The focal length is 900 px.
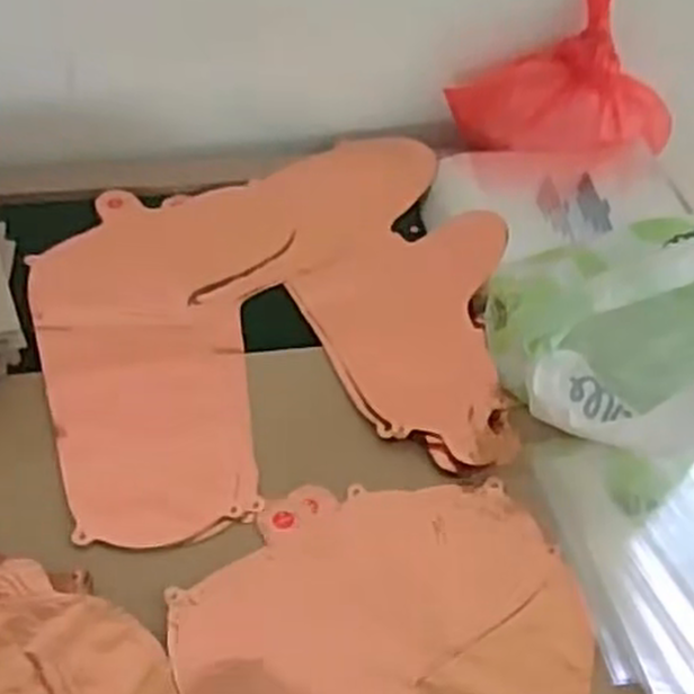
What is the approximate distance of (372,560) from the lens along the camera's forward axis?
2.018 feet

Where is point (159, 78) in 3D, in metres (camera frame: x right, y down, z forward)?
(-0.183, -0.258, 0.922)

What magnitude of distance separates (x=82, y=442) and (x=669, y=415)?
1.403 feet

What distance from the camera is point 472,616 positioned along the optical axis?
58.8 cm

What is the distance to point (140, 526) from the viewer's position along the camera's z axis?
623 millimetres

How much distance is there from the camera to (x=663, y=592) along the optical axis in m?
0.591

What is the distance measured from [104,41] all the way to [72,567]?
0.533 metres

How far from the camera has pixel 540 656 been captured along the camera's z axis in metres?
0.568

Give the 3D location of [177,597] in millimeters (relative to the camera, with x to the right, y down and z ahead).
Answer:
(-112, 167, 581)

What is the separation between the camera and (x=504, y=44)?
989mm

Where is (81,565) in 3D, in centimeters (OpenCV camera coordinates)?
(-17.9, 14.8, 59.4)

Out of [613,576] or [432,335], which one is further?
[432,335]

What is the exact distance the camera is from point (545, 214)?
884mm

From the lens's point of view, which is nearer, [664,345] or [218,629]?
[218,629]

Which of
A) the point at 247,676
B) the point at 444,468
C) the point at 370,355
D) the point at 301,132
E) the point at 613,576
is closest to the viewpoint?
the point at 247,676

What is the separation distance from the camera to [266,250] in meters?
0.864

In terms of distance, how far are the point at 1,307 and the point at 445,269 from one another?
0.377 meters

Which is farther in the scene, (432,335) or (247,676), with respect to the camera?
(432,335)

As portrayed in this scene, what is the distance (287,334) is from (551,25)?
0.467m

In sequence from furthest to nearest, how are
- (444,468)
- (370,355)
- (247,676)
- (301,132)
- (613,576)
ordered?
1. (301,132)
2. (370,355)
3. (444,468)
4. (613,576)
5. (247,676)

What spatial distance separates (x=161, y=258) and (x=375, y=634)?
428 millimetres

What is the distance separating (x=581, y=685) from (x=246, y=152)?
64.3cm

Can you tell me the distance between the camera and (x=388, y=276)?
0.818 metres
